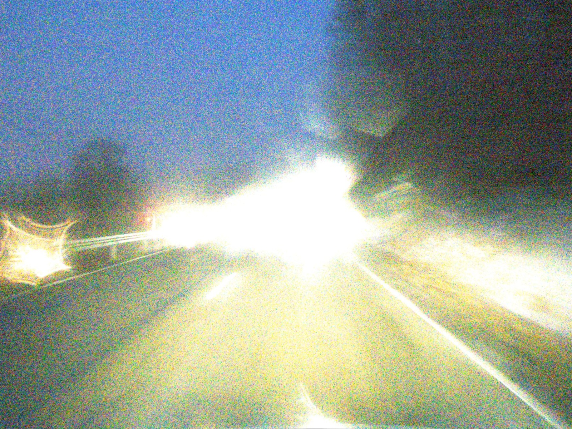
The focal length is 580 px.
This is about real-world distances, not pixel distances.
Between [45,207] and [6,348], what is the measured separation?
37.9 m

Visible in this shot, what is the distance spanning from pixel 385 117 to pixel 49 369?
28.1m

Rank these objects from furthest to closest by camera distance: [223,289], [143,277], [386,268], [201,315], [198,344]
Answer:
[386,268], [143,277], [223,289], [201,315], [198,344]

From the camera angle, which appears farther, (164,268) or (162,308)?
(164,268)

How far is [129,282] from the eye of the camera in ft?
41.2

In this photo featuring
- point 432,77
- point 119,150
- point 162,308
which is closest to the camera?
point 162,308

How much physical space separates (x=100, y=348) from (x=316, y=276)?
25.9 ft

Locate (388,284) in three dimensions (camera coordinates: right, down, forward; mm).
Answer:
(2239, 1451, 12577)

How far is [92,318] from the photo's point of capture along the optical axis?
8521mm

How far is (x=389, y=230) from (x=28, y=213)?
79.7 ft

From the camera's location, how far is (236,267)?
53.2ft

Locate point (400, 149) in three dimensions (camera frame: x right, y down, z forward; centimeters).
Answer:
(755, -408, 3777)

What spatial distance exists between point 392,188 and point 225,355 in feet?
104

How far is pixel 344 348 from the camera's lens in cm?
661

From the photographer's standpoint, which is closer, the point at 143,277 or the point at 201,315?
the point at 201,315

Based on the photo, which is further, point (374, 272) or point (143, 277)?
point (374, 272)

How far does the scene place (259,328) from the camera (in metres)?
7.85

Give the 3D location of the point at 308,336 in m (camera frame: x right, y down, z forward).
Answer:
(0.28, 1.45, 7.22)

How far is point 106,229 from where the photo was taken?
2622 inches

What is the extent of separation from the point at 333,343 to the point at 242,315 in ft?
7.54

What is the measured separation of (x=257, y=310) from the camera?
355 inches

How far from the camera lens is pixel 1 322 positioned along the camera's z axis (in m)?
8.23

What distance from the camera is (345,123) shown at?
45.5 m
